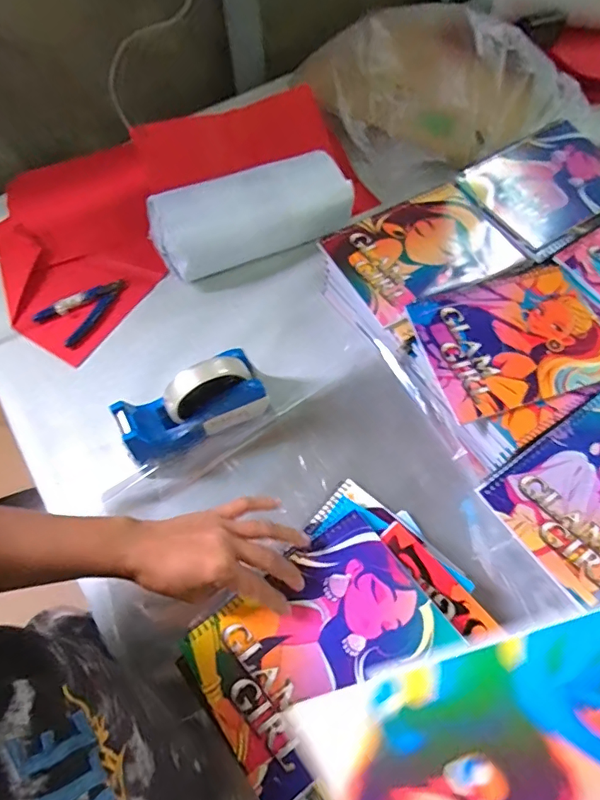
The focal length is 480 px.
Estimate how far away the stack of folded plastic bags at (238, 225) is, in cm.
63.7
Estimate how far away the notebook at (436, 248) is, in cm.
57.6
